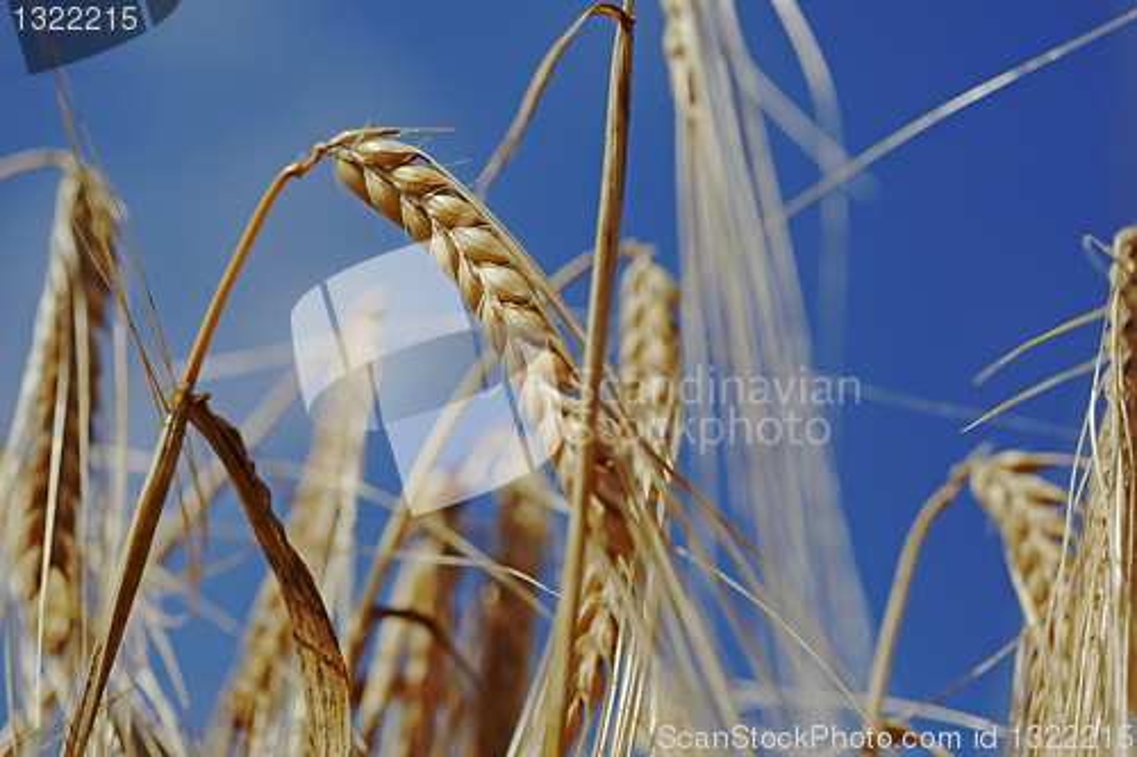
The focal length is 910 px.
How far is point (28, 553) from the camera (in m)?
0.12
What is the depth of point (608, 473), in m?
0.07
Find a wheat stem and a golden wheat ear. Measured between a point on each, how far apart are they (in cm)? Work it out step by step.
Wheat stem: pixel (903, 589), depth ≈ 15.4 cm
Golden wheat ear: pixel (321, 555), depth ≈ 16.2 cm
Gap across the image ≈ 10.1 cm
Depth gap = 16.2 - 15.4 = 0.8 cm
Straight-line distance = √(gap across the image² + depth gap²) = √(10.1² + 0.8²) = 10.1 cm
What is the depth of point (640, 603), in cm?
7.5
